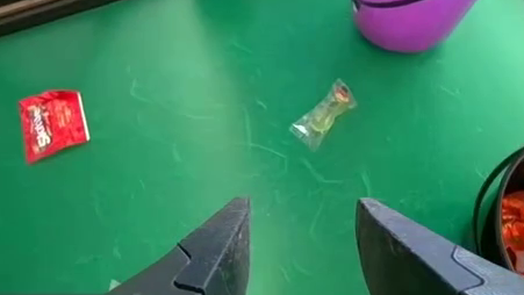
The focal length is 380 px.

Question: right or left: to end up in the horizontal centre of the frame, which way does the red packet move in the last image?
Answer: right

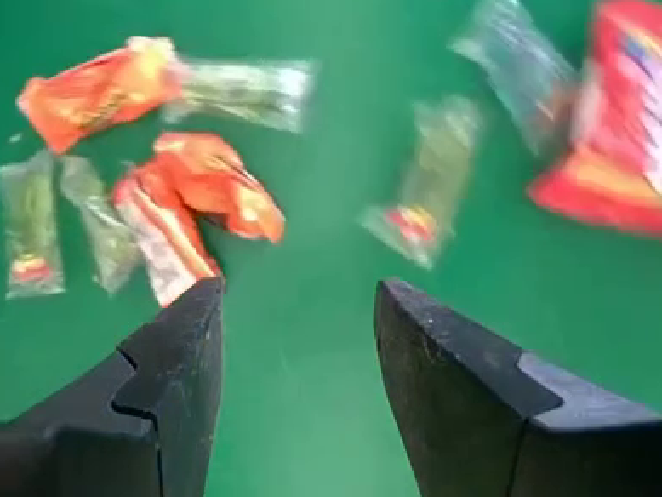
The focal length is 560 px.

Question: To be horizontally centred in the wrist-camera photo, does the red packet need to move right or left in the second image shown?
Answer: right

